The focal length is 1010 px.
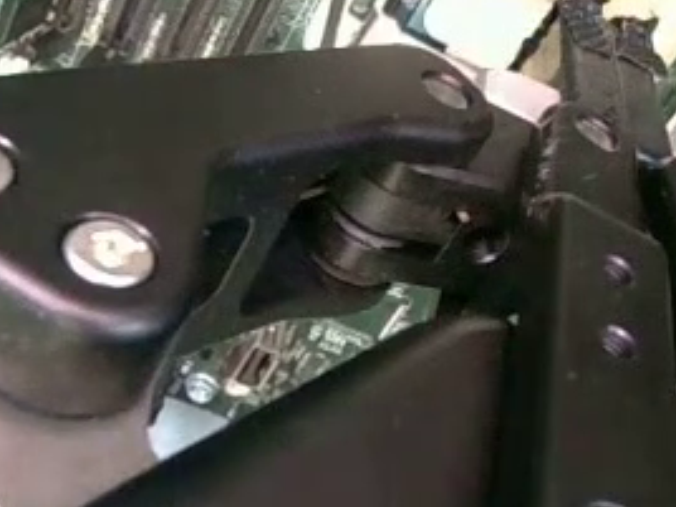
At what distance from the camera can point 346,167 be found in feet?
0.344

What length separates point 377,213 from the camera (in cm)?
10.8

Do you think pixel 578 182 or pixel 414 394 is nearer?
pixel 414 394

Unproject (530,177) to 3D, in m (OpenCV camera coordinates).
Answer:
(0.021, -0.008, 0.110)

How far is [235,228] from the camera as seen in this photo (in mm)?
97

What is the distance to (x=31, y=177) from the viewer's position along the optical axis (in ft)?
0.249

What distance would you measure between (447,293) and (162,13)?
3.83 inches

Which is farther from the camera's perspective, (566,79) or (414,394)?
(566,79)

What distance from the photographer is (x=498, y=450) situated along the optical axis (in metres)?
0.074

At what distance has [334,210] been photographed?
0.358 ft

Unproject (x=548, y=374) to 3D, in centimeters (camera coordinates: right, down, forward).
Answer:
(1.6, 0.9, 7.5)

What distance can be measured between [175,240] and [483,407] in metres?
0.026

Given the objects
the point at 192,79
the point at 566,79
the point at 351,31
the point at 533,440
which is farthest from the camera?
the point at 351,31

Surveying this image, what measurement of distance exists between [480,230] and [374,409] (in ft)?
0.142

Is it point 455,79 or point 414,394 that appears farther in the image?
point 455,79

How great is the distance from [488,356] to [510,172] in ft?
0.117

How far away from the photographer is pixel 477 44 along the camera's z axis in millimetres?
174

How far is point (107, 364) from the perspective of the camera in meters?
0.071

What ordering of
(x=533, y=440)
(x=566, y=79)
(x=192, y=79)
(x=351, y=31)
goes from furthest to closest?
(x=351, y=31), (x=566, y=79), (x=192, y=79), (x=533, y=440)

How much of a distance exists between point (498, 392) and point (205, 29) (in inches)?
4.93

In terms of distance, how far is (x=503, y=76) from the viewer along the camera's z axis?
0.136m

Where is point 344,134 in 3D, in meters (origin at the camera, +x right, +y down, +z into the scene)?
(0.001, -0.012, 0.098)
